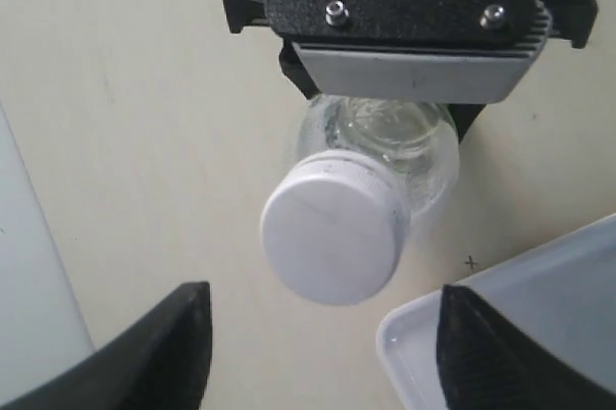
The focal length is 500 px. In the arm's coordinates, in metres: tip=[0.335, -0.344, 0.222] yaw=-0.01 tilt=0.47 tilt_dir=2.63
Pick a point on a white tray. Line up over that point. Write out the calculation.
White tray: pixel (576, 292)
Spot straight below the gripper: (356, 297)
Gap right in the picture ~ 0.067 m
Gap up in the picture ~ -0.062 m
Picture right, in the arm's axes = (cos(yaw), sin(yaw)) = (cos(-0.01), sin(-0.01)) = (1.000, -0.010)
Picture up, in the arm's axes = (-sin(yaw), cos(yaw)) = (0.010, 1.000)
Move = gap right * picture right + gap up * picture up = 0.067 * (1.000, -0.010) + (-0.062) * (0.010, 1.000) = (0.066, -0.063) m
Goal = tip + move = (0.335, -0.344) + (0.066, -0.063) = (0.401, -0.407) m
Distance to move = sqrt(0.066**2 + (-0.063)**2) = 0.091 m
Lined up already (within 0.02 m)? 0.091 >= 0.02, so no
